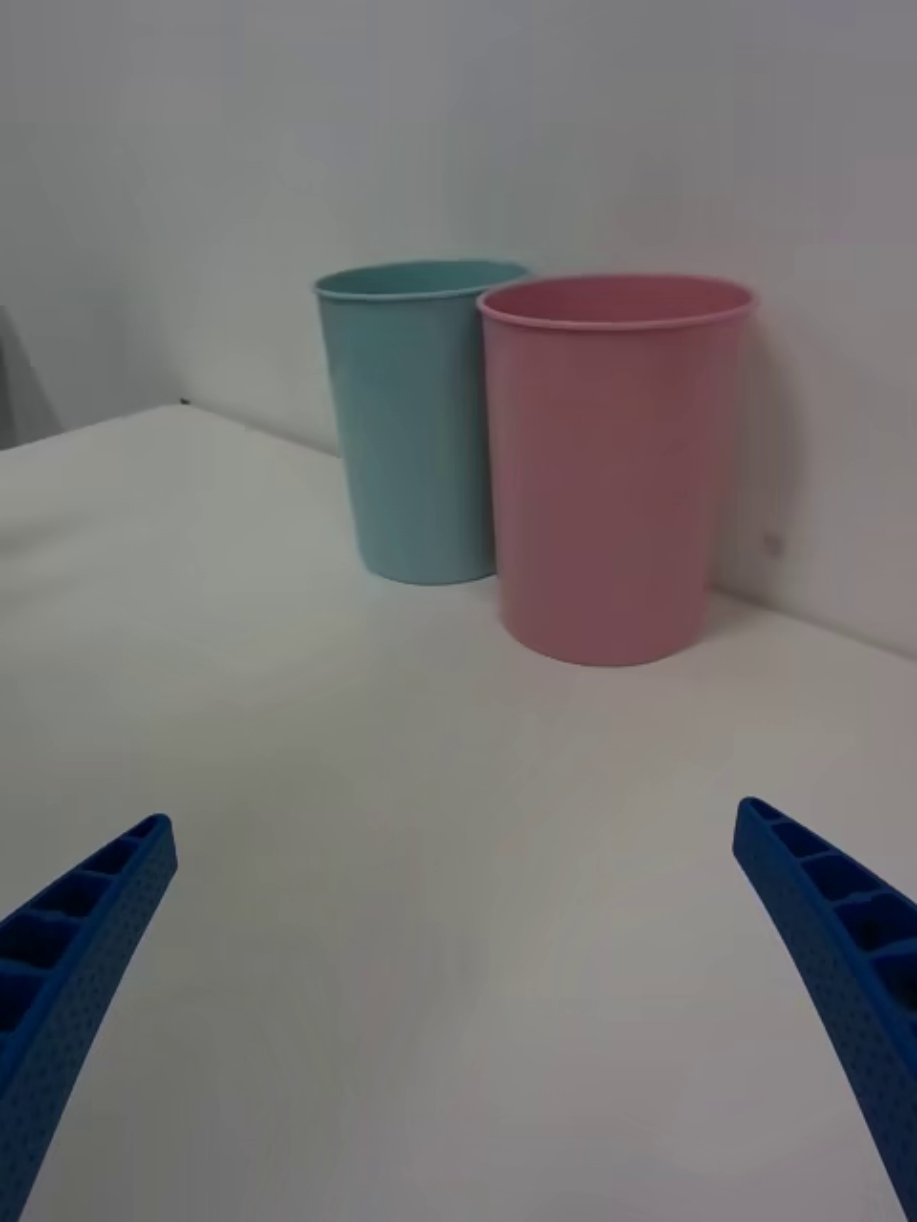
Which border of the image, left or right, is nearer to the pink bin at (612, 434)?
right
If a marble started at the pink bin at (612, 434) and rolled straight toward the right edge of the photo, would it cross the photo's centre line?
no
